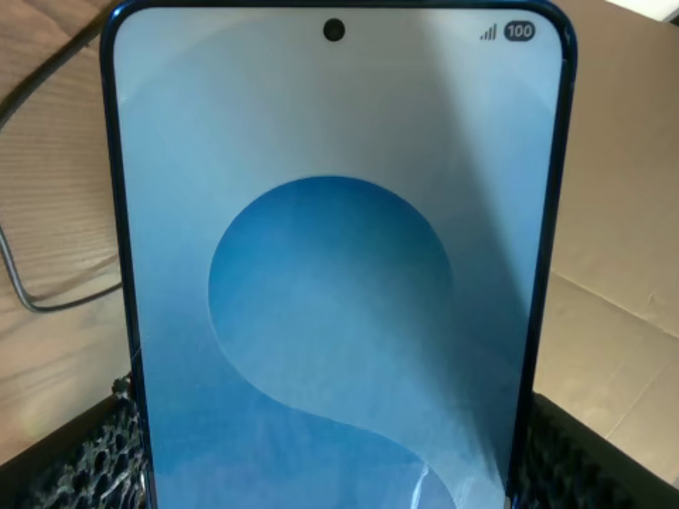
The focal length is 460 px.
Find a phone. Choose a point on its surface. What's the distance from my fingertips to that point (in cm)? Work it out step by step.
Where the fingertips would meet: at (330, 417), depth ≈ 9.5 cm
Phone: at (338, 129), depth ≈ 7.7 cm
Ahead = object depth - fingertip depth = 7.7 - 9.5 = -1.8 cm
Right of the fingertips ≈ 0.2 cm
Down from the fingertips ≈ -5.5 cm
Distance = √(ahead² + right² + down²) = √((-1.8)² + 0.2² + (-5.5)²) = 5.8 cm
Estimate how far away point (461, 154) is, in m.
0.08
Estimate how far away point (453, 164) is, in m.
0.08
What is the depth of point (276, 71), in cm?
7.5
